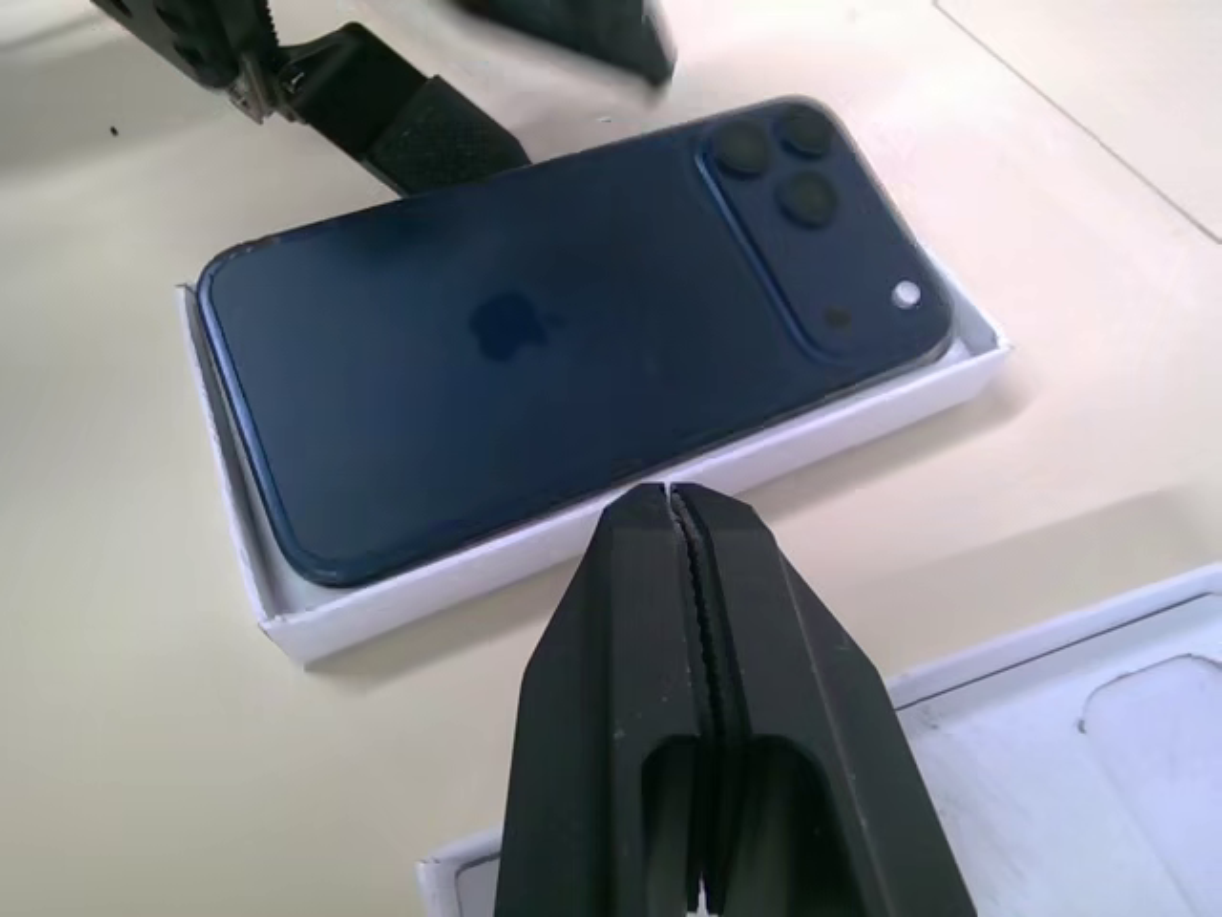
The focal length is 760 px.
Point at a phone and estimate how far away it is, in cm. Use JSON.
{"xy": [516, 352], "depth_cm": 15.7}
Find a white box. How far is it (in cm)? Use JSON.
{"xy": [312, 619], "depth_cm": 13.8}
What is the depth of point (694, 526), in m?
0.082
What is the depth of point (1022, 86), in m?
0.267
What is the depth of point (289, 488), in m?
0.143
